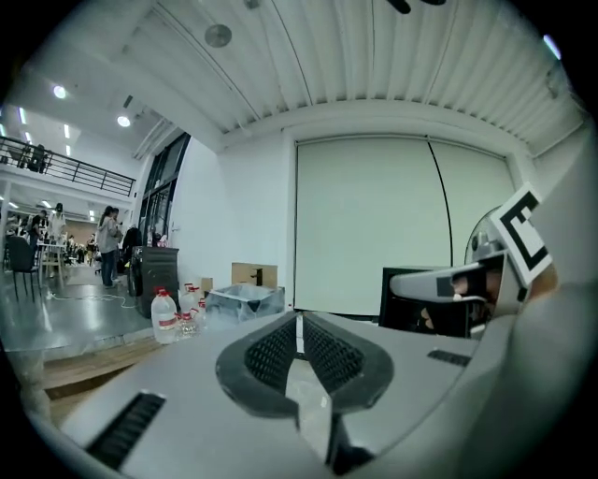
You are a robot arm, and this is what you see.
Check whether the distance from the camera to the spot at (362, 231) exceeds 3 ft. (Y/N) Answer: Y.
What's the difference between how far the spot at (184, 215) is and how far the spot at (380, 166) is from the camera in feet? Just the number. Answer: 2
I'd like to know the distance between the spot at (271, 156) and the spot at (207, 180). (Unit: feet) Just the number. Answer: 4
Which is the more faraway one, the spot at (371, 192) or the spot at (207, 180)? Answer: spot at (207, 180)
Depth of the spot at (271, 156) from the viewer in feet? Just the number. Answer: 5
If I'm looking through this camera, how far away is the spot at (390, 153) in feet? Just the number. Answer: 4
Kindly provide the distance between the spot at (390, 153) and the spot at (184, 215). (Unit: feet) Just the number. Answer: 11
